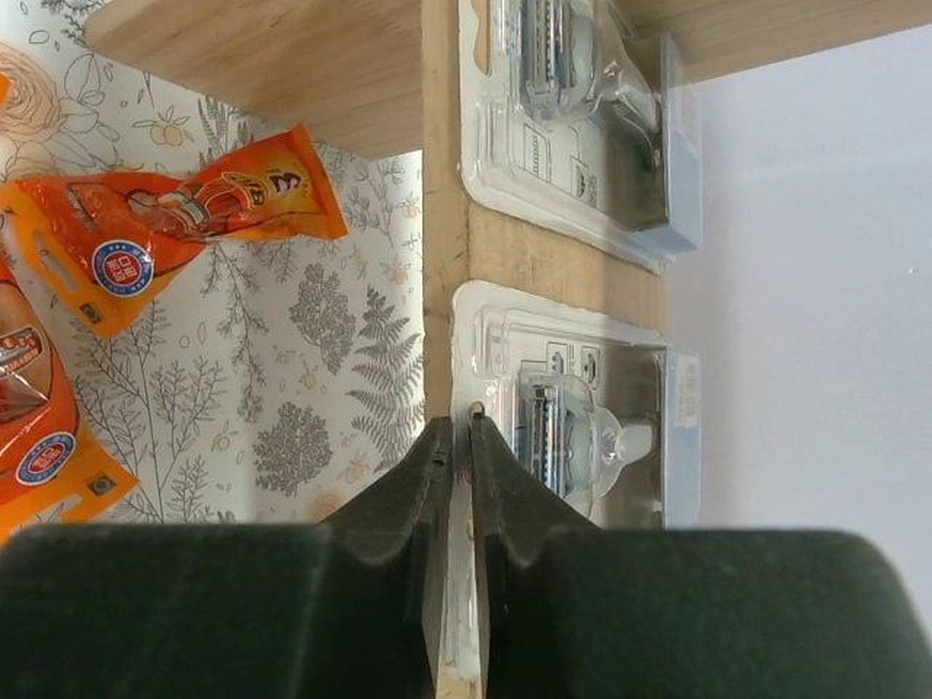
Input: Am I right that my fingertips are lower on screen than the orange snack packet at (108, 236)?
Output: Yes.
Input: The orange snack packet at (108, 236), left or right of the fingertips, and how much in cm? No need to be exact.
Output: Left by 16 centimetres.
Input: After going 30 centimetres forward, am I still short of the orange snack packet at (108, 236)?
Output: No.
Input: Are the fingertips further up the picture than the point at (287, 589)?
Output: Yes.
